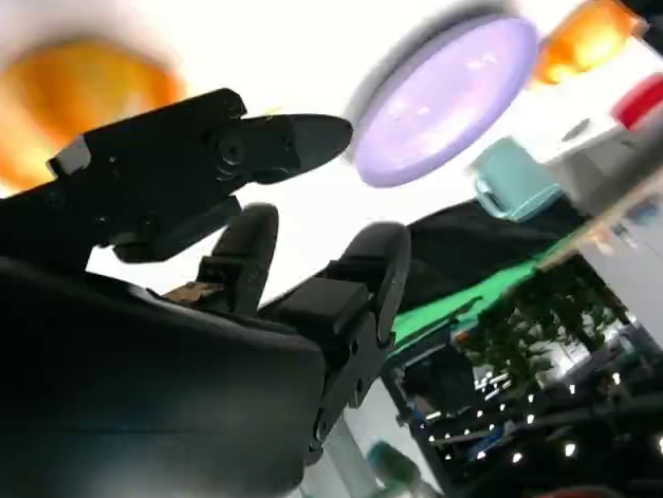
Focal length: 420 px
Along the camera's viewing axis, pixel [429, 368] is 301.7 cm out.
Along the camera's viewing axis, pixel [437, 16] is 30.1 cm out.
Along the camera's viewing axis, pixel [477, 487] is 453.4 cm out.
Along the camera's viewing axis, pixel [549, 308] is 373.1 cm out.
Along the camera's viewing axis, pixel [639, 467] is 387.3 cm out.
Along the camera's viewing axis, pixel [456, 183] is 62.7 cm out.
